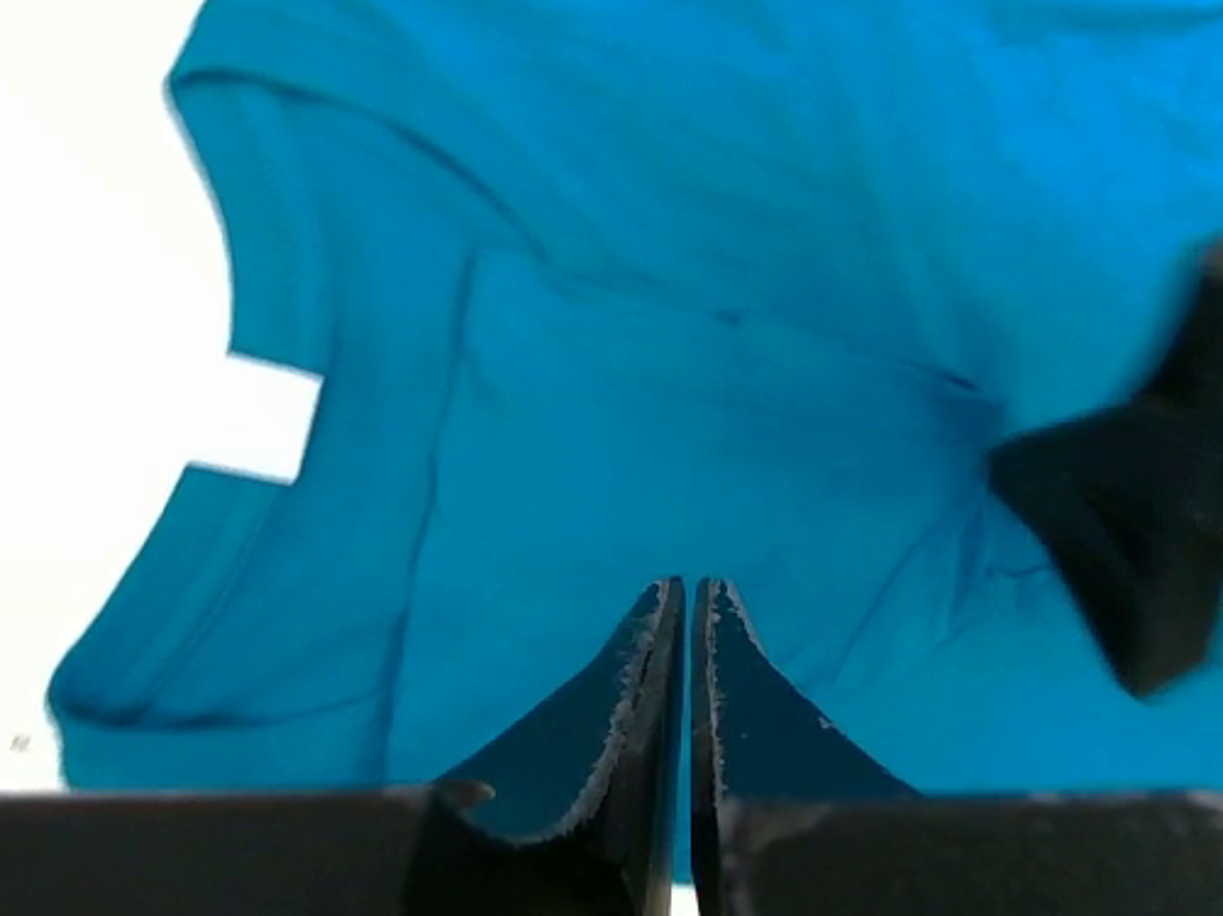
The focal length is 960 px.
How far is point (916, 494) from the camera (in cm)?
30.7
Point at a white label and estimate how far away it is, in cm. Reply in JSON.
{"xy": [250, 426], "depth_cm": 23.1}
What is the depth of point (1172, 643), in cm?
19.4
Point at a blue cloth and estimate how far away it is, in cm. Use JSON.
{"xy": [684, 189], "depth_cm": 28.0}
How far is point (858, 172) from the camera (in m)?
0.303
